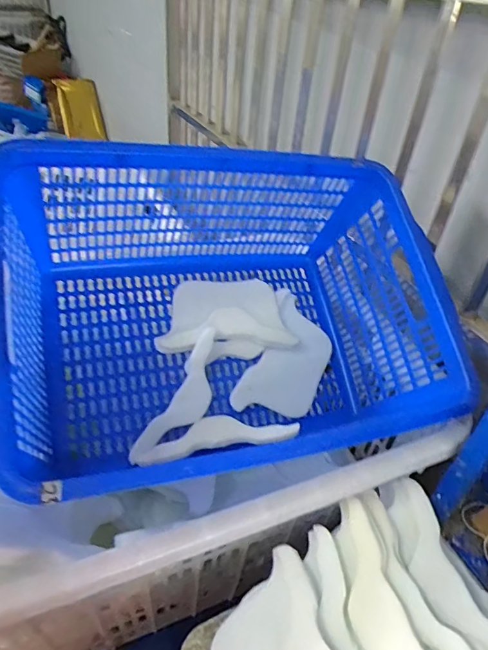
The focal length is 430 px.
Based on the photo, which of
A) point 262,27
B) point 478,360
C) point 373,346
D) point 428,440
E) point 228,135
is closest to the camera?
point 428,440

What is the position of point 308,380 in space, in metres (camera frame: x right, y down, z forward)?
(0.111, 0.097, 0.751)

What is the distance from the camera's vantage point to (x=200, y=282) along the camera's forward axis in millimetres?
772

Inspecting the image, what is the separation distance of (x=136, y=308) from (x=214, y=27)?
0.863 metres

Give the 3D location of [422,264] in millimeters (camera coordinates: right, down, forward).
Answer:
(258, -87, 625)

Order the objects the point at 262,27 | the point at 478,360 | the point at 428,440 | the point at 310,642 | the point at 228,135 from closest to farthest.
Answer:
the point at 310,642 < the point at 428,440 < the point at 478,360 < the point at 262,27 < the point at 228,135

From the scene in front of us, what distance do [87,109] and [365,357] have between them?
7.618 feet

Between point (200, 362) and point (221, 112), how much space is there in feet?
2.718

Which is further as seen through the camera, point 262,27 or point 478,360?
point 262,27

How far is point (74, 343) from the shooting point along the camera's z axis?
670 millimetres

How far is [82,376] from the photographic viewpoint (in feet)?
2.129

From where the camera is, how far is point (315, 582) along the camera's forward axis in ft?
1.516

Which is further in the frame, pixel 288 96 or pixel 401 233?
pixel 288 96

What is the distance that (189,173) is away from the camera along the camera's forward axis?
603mm

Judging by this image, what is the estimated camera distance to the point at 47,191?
22.46 inches

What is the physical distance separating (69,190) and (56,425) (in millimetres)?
321

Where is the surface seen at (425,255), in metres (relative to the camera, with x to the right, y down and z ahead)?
(0.264, -0.102, 0.630)

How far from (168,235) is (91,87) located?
2.148 metres

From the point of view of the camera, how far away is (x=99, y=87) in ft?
7.787

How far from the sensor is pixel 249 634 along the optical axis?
0.447 meters

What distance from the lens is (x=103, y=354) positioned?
2.229 feet

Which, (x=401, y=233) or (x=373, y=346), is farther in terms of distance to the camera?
(x=373, y=346)

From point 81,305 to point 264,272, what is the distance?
337 millimetres
